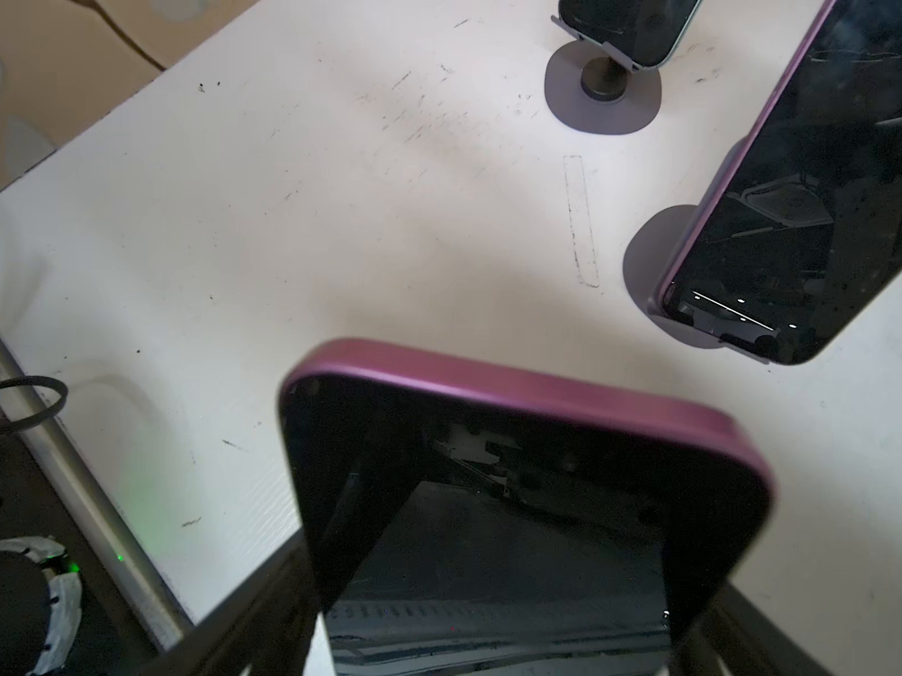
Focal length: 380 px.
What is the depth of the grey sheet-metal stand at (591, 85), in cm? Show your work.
Real size ≈ 8.5 cm
Endpoints: (548, 64), (654, 117)
Size in pixels = sqrt((654 - 548)^2 + (117 - 64)^2) = 119 px
Distance from the camera = focal length * real size / size in pixels = 380 * 8.5 / 119 = 27.1 cm
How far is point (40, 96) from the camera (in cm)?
30.0
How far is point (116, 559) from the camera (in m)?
0.188
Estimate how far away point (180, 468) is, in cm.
20.4
